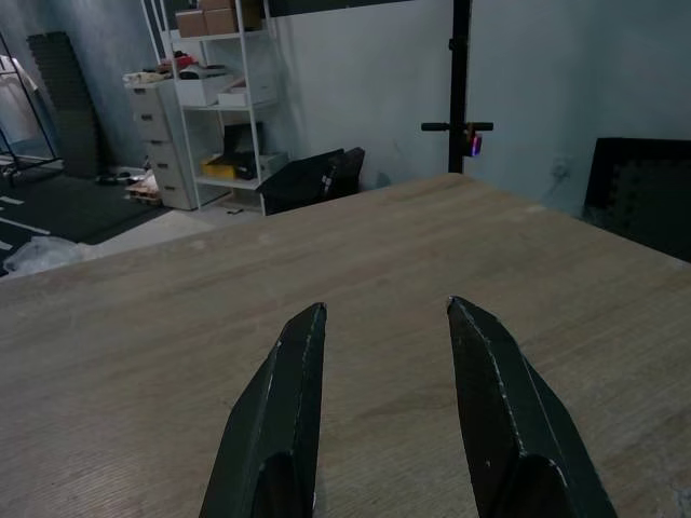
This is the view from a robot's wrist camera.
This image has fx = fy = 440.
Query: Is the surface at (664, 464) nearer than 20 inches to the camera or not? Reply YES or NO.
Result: YES
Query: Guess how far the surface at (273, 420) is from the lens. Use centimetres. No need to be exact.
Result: 7 centimetres
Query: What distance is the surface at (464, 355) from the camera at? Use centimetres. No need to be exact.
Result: 9 centimetres
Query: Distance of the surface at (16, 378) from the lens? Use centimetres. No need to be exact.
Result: 35 centimetres
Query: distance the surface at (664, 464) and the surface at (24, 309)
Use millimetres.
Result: 546 millimetres
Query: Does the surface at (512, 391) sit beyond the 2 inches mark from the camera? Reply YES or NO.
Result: YES
